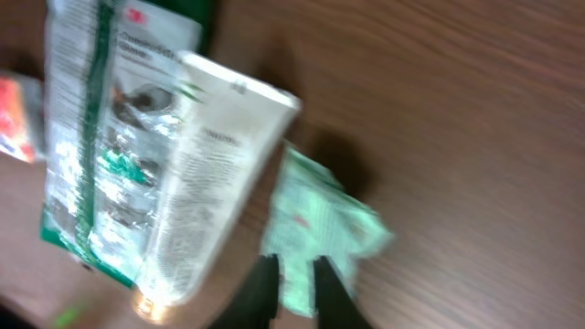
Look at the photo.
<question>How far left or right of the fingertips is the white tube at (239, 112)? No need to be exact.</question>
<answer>left 0.03 m</answer>
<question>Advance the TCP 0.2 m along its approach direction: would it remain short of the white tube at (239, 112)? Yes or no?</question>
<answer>no</answer>
